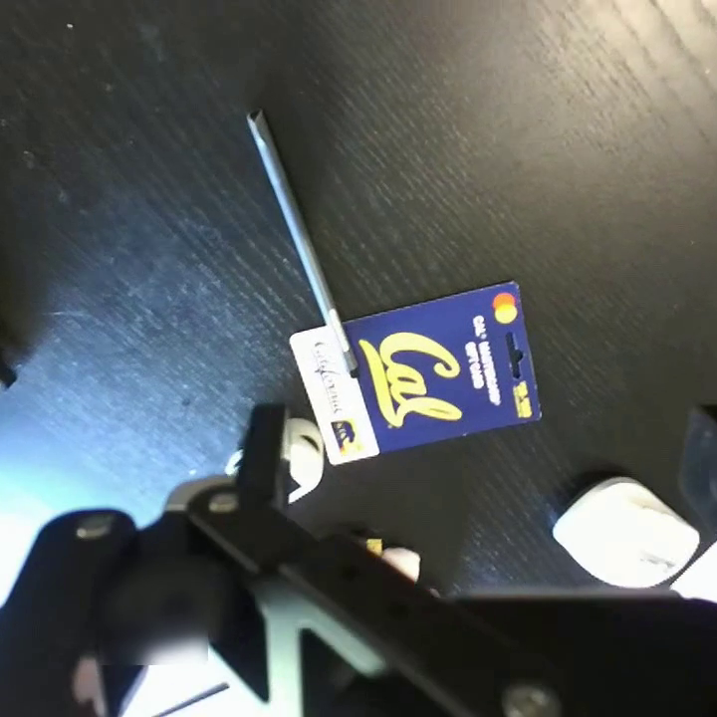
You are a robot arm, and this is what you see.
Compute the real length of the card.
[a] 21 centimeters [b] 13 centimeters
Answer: b
